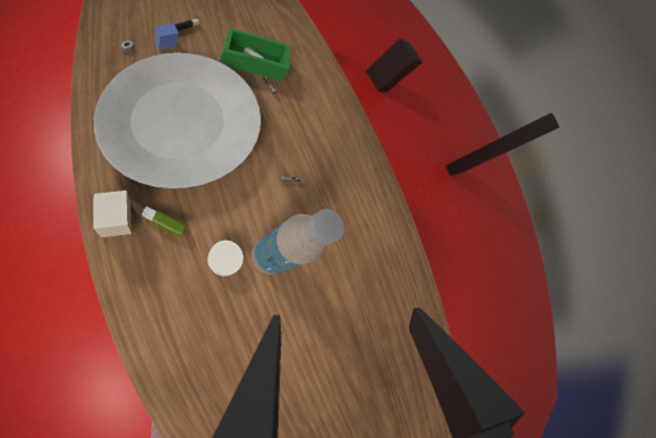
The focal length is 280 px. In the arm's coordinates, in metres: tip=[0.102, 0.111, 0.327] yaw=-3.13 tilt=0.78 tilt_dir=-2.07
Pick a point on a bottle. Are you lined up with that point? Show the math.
Bottle: at (297, 242)
Where the gripper would land, going straight down: (237, 314)
Offset right in the image ≈ 0.027 m
Offset up in the image ≈ 0.068 m
Image right, in the arm's axes = (cos(yaw), sin(yaw)) = (cos(-3.13), sin(-3.13)) = (-1.000, -0.012)
Image up, in the arm's axes = (-sin(yaw), cos(yaw)) = (0.012, -1.000)
Move = offset right · image right + offset up · image up = 0.027 · (-1.000, -0.012) + 0.068 · (0.012, -1.000) = (-0.026, -0.068) m
New position = tip + move = (0.102, 0.111) + (-0.026, -0.068) = (0.076, 0.043) m
Length of the move = √((-0.026)² + (-0.068)²) = 0.073 m
Lined up (within 0.02 m)? 0.073 ≥ 0.02, so no
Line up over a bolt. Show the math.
Bolt: at (290, 178)
Where the gripper would land, going straight down: (237, 314)
Offset right in the image ≈ 0.072 m
Offset up in the image ≈ 0.193 m
Image right, in the arm's axes = (cos(yaw), sin(yaw)) = (cos(-3.13), sin(-3.13)) = (-1.000, -0.012)
Image up, in the arm's axes = (-sin(yaw), cos(yaw)) = (0.012, -1.000)
Move = offset right · image right + offset up · image up = 0.072 · (-1.000, -0.012) + 0.193 · (0.012, -1.000) = (-0.070, -0.194) m
New position = tip + move = (0.102, 0.111) + (-0.070, -0.194) = (0.032, -0.083) m
Length of the move = √((-0.070)² + (-0.194)²) = 0.206 m
Lined up before moving (within 0.02 m)? 0.206 ≥ 0.02, so no
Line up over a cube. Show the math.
Cube: at (112, 213)
Where the gripper would land, going straight down: (237, 314)
Offset right in the image ≈ -0.157 m
Offset up in the image ≈ 0.102 m
Image right, in the arm's axes = (cos(yaw), sin(yaw)) = (cos(-3.13), sin(-3.13)) = (-1.000, -0.012)
Image up, in the arm's axes = (-sin(yaw), cos(yaw)) = (0.012, -1.000)
Move = offset right · image right + offset up · image up = -0.157 · (-1.000, -0.012) + 0.102 · (0.012, -1.000) = (0.158, -0.100) m
New position = tip + move = (0.102, 0.111) + (0.158, -0.100) = (0.260, 0.011) m
Length of the move = √(0.158² + (-0.100)²) = 0.187 m
Lined up before moving (within 0.02 m)? 0.187 ≥ 0.02, so no
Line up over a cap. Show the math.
Cap: at (224, 258)
Where the gripper would land, going straight down: (237, 314)
Offset right in the image ≈ -0.020 m
Offset up in the image ≈ 0.067 m
Image right, in the arm's axes = (cos(yaw), sin(yaw)) = (cos(-3.13), sin(-3.13)) = (-1.000, -0.012)
Image up, in the arm's axes = (-sin(yaw), cos(yaw)) = (0.012, -1.000)
Move = offset right · image right + offset up · image up = -0.020 · (-1.000, -0.012) + 0.067 · (0.012, -1.000) = (0.021, -0.067) m
New position = tip + move = (0.102, 0.111) + (0.021, -0.067) = (0.123, 0.044) m
Length of the move = √(0.021² + (-0.067)²) = 0.070 m
Lined up before moving (within 0.02 m)? 0.070 ≥ 0.02, so no
